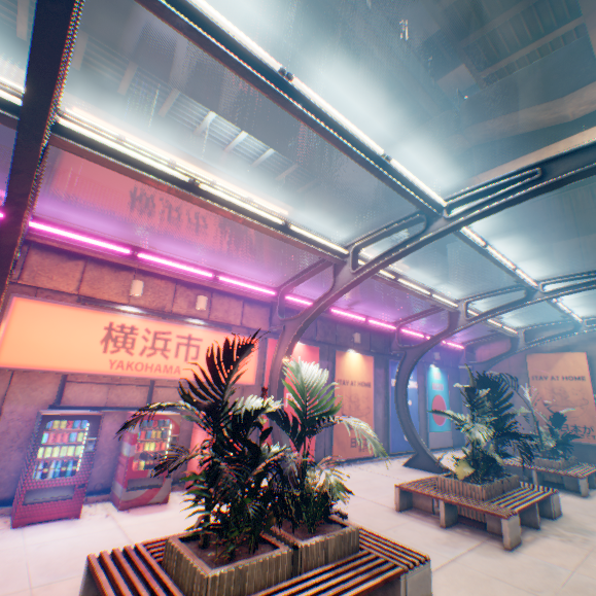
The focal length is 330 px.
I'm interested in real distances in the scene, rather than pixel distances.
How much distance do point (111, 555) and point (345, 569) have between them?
3.11m

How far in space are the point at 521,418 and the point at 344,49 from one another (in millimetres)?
20602

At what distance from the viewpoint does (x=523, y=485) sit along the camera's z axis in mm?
9336

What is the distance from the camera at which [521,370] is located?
62.4ft

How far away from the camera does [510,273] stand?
1035 centimetres

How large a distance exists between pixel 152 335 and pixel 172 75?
390 inches

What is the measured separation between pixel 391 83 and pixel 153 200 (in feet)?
84.2

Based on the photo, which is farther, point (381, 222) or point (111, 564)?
point (381, 222)

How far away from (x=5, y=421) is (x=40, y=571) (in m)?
3.68

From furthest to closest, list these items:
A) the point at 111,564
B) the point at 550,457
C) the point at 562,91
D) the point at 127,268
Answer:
the point at 550,457
the point at 562,91
the point at 127,268
the point at 111,564

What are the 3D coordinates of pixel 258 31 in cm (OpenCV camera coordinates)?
(-145, -999, 1215)

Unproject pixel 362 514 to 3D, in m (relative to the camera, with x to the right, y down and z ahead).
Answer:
(1.60, 5.29, 8.16)

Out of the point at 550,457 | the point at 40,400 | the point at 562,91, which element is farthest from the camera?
the point at 550,457

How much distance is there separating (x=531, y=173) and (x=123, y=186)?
3205 centimetres

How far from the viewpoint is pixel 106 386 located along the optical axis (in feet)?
28.4

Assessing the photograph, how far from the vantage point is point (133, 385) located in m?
9.08

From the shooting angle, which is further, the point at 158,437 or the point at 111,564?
the point at 158,437

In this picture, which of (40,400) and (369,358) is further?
(369,358)

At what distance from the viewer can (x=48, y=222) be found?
7.58 metres

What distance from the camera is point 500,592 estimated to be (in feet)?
16.9

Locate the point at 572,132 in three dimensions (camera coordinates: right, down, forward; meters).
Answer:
(10.18, -6.14, 11.88)

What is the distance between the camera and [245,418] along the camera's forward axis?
14.2 feet

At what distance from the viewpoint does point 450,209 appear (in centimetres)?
739
